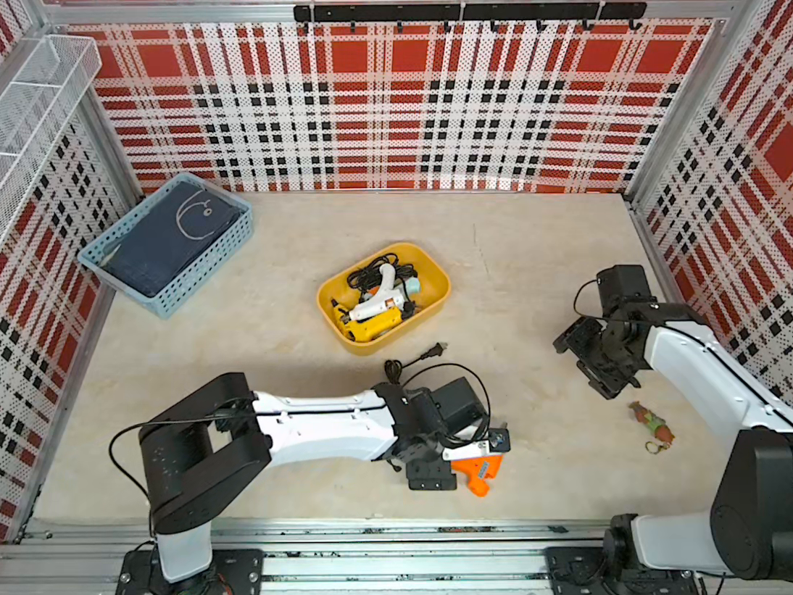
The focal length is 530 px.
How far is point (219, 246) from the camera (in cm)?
106.6
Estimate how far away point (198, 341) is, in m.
1.001
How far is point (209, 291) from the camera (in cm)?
107.6
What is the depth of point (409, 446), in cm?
60.3
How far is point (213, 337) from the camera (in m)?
1.009
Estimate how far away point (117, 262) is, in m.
1.068
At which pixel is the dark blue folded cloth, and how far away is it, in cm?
(189, 216), 109.3 cm
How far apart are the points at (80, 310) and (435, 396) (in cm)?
76.3
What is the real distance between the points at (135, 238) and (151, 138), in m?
0.232
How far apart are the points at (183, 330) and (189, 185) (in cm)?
33.7
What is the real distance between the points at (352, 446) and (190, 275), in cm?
58.4
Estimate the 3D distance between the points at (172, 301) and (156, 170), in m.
0.377
